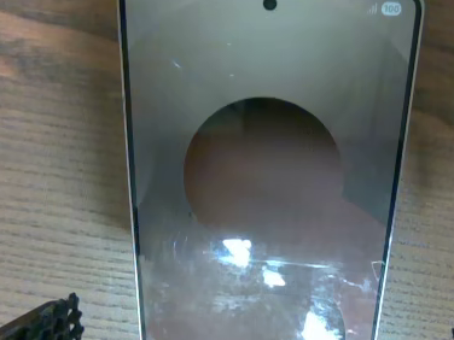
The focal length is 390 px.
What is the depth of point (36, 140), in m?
0.117
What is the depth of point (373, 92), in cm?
10.3
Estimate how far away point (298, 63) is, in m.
0.100
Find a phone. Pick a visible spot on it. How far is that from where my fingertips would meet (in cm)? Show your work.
Where the fingertips would meet: pixel (274, 327), depth ≈ 9.5 cm
Phone: pixel (268, 63), depth ≈ 10.0 cm
Forward = object depth − fingertip depth = 10.0 − 9.5 = 0.5 cm
Right of the fingertips ≈ -0.2 cm
Down from the fingertips ≈ -6.6 cm
Distance = √(forward² + right² + down²) = √(0.5² + (-0.2)² + (-6.6)²) = 6.6 cm
